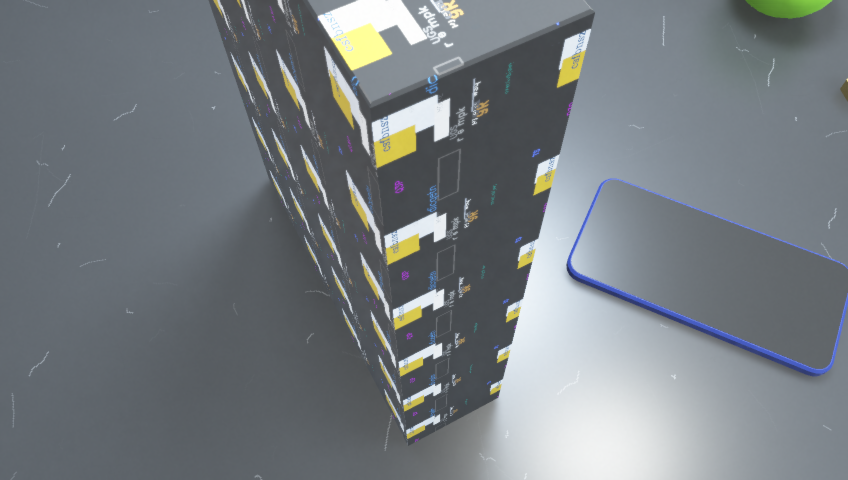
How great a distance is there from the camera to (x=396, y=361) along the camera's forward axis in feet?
1.025

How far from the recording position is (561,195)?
1.647 feet

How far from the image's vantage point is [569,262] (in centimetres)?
47.1

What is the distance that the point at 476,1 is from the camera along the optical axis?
0.587 ft

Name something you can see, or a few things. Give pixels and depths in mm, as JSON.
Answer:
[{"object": "box", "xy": [414, 170], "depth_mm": 195}]

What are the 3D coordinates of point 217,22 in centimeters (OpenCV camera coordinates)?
(-9.9, -10.5, 37.8)

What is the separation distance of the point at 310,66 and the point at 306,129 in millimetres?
57

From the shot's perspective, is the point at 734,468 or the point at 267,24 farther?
the point at 734,468

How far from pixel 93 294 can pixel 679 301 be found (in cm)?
34.8

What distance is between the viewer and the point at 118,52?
56.2 centimetres

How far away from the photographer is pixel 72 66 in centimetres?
55.6

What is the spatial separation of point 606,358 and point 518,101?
0.288 m

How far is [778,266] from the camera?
46.8 centimetres

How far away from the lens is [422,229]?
22.4cm

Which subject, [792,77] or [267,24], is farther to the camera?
[792,77]

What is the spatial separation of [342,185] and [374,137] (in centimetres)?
7.1

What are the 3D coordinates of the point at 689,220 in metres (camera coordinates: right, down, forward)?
(0.163, -0.012, 0.483)

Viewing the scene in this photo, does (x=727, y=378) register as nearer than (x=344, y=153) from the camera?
No
